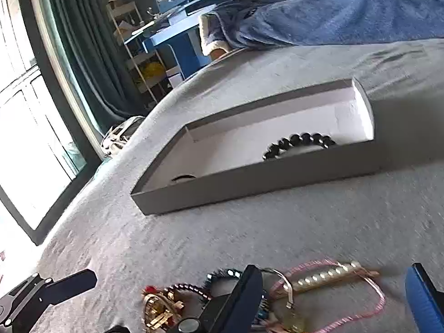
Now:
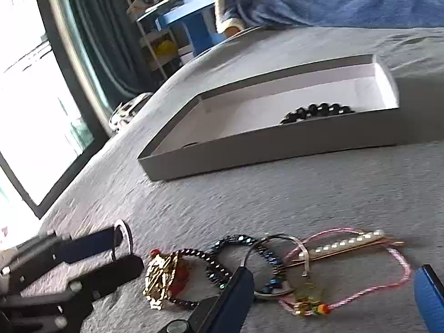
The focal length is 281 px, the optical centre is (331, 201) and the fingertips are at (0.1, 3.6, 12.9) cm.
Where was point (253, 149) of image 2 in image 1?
[239, 184]
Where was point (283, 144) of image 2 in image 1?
[267, 177]
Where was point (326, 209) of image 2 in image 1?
[308, 242]
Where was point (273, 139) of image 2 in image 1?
[258, 173]
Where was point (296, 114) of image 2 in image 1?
[279, 145]
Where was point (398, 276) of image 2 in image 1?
[374, 305]
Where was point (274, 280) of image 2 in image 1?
[261, 312]
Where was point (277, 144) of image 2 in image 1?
[261, 178]
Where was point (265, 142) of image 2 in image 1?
[250, 176]
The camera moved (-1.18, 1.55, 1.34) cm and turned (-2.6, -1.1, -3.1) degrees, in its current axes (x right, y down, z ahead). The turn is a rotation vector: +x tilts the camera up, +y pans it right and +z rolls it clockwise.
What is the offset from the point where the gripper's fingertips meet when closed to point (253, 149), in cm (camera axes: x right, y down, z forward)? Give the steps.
In image 1: (239, 184)
Lens distortion: too large to triangulate
Depth by eye ~ 25.4 cm
Right of the camera ~ -7.4 cm
Down from the camera ~ -4.9 cm
From the fingertips = (right, down, depth) - fingertips = (-7.4, -4.9, 25.4) - (0.1, 3.6, 12.9) = (-7.5, -8.5, 12.5) cm
Would closing now pinch that exact spot? no
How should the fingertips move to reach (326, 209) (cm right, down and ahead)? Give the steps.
In image 1: (308, 242)
Lens distortion: small
With the camera's turn undone = (308, 242) rotated by (2.6, 1.1, 3.1) degrees = (312, 228)
Parallax in y = 228 - 209 = 19 px
Pixels from centre = 228 - 201 = 27 px
Depth = (focal length * move down - pixels from centre * move ahead) / parallax = (281 * 1.55 - 27 * 1.34) / 19 = (435.55 - 36.18) / 19 = 399.37 / 19 = 21.0 cm
Right of the camera = (x - centre x) * depth / focal length = (326 - 331) * 21.0 / 281 = -0.4 cm
Down from the camera = (y - centre y) * depth / focal length = (209 - 201) * 21.0 / 281 = 0.6 cm
From the fingertips = (right, down, depth) - fingertips = (-0.4, 0.6, 21.0) - (0.1, 3.6, 12.9) = (-0.5, -3.0, 8.1) cm
Would closing now pinch that exact spot? no
